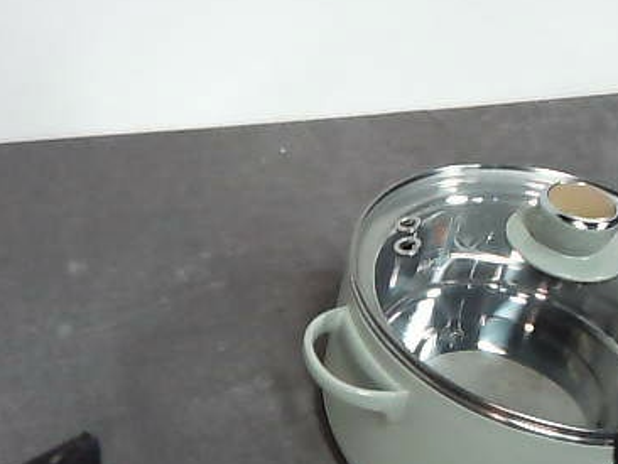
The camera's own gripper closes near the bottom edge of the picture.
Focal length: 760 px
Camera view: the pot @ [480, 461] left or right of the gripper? Right.
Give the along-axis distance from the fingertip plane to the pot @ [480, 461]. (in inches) 8.8 in.
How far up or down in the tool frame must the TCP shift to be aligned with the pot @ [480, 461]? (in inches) Down 5.6 in.
